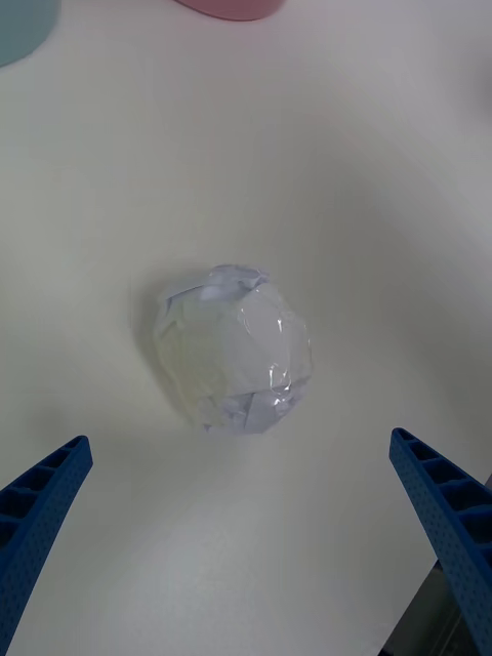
[request] which one closer to camera, the trash located at 233,354 or the surface at 358,399?
[reply] trash located at 233,354
[request] What is the true 3D distance from the trash located at 233,354 to the surface at 182,161? I need it in inches. Roughly is fine.
[reply] 6
[request] How far back from the lens is the surface at 340,215? I need it in inches. Roughly is fine.
[reply] 11
[request] Looking at this photo, what's the depth of the surface at 305,101? I need it in inches. Roughly is fine.
[reply] 12
[request] From the camera, how far is the surface at 82,78? I need it in inches. Roughly is fine.
[reply] 9
